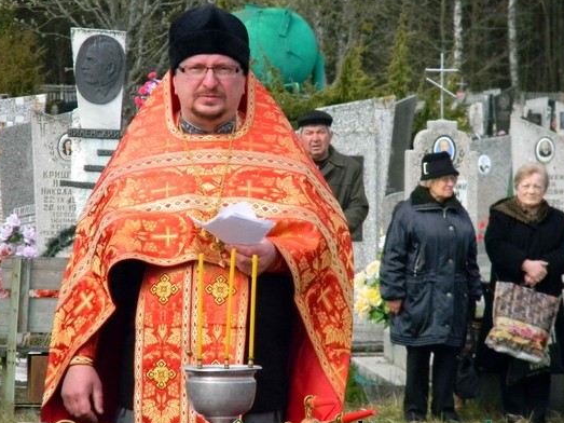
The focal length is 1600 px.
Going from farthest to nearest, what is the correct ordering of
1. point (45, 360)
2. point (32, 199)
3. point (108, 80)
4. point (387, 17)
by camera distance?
point (387, 17), point (32, 199), point (108, 80), point (45, 360)

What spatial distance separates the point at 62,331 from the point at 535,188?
17.4 feet

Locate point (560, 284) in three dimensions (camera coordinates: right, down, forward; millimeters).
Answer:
(1693, 443, 9734)

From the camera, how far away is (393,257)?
30.8 ft

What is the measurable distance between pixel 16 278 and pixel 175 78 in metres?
4.35

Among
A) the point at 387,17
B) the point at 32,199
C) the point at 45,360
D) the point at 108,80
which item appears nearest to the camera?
the point at 45,360

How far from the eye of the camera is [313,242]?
4742mm

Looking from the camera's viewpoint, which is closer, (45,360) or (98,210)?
(98,210)

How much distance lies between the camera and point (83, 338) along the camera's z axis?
4.65 metres

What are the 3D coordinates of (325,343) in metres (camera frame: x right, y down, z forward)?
(0.13, 0.40, 4.82)

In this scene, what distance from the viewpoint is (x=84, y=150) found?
1224cm

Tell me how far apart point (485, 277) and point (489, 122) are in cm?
1861

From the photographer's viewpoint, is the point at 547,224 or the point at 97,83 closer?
the point at 547,224

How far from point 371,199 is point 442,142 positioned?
2.79 ft

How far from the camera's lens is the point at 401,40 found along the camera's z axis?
22.4m

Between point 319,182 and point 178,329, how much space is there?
0.71m

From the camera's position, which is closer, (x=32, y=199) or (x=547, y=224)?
(x=547, y=224)

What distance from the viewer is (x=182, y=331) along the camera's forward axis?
4.73 meters

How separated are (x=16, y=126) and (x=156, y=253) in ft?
41.4

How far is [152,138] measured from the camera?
196 inches

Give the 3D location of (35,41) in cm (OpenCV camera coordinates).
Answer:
(-665, -457, 4308)

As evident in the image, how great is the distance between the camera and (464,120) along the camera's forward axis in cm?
2309

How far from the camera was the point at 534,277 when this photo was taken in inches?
375
